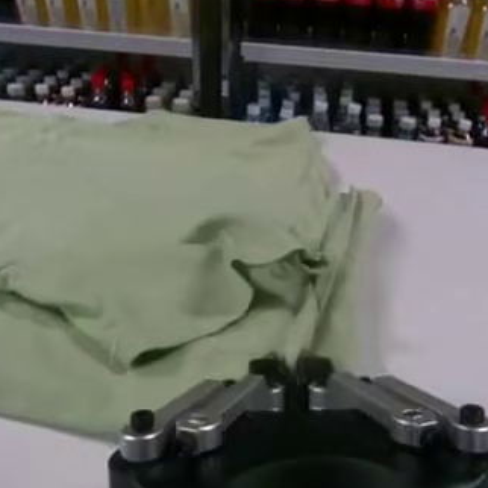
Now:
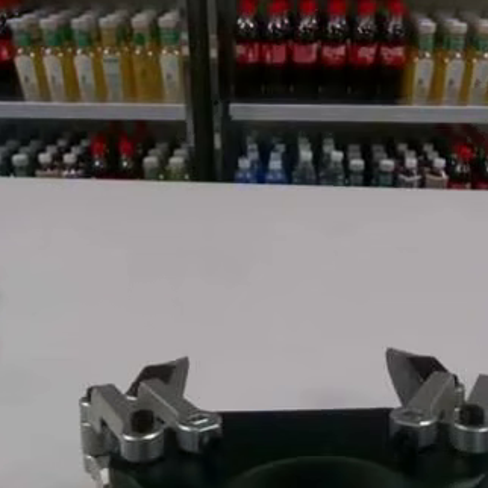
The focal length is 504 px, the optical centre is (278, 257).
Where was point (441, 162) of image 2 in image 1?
[467, 124]
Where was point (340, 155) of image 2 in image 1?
[358, 108]
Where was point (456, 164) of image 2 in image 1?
[483, 127]
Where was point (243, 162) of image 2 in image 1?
[252, 109]
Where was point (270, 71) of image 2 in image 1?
[288, 8]
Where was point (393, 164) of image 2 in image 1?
[414, 122]
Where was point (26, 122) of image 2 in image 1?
[24, 48]
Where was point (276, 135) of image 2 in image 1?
[291, 83]
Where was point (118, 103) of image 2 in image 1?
[122, 34]
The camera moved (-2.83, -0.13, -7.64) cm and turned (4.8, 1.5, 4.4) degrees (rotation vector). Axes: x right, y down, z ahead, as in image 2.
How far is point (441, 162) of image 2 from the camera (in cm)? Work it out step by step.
Match in image 1: (467, 124)
Lens distortion: small
With the camera's turn undone = (467, 124) rotated by (-4.8, -1.5, -4.4) degrees = (440, 156)
Parallax in y = 156 − 162 = -6 px, too small to triangulate
Depth ≈ 132.7 cm
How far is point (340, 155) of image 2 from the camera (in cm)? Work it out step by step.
Match in image 1: (358, 108)
Lens distortion: small
With the camera's turn undone = (358, 108) rotated by (-4.8, -1.5, -4.4) degrees = (333, 148)
Parallax in x = 333 − 340 = -7 px, too small to triangulate
Depth ≈ 132.6 cm
